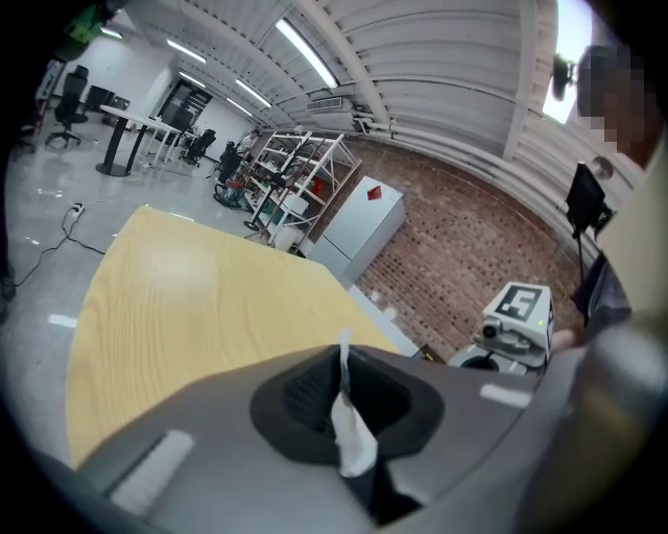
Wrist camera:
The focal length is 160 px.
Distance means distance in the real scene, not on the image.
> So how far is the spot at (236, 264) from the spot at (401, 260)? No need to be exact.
~1.9 m
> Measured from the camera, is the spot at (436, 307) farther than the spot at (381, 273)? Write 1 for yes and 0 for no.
0
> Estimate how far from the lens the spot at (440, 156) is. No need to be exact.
~1.6 m
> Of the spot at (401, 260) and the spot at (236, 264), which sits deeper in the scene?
the spot at (401, 260)
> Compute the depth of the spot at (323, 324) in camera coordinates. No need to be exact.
~0.3 m
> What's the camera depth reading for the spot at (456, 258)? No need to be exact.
~1.5 m
